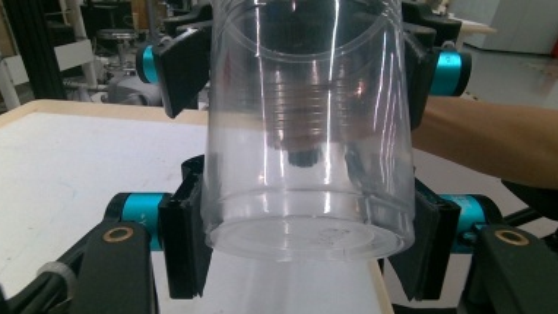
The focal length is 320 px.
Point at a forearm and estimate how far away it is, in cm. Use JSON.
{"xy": [511, 142], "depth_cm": 27.4}
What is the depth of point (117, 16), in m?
3.411
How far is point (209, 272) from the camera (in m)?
0.265
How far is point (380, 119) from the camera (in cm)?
7.8
